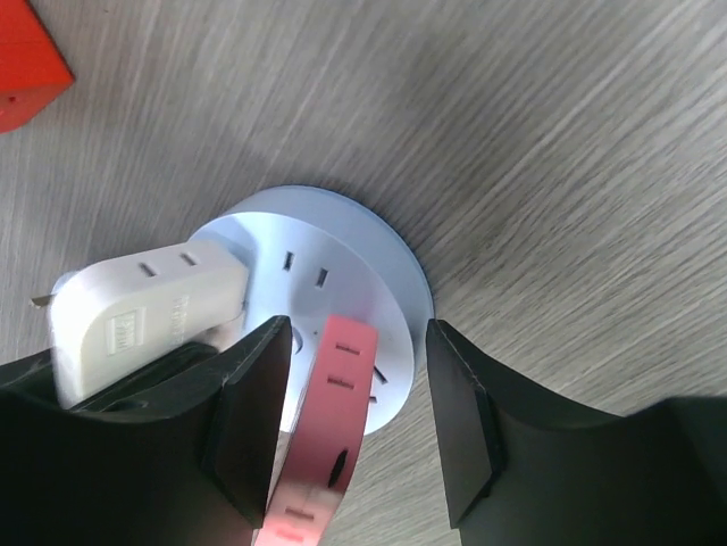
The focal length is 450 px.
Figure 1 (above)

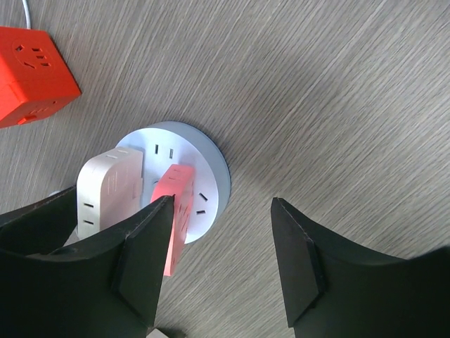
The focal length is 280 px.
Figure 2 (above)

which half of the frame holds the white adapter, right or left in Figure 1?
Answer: Left.
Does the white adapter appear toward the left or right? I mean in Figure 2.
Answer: Left.
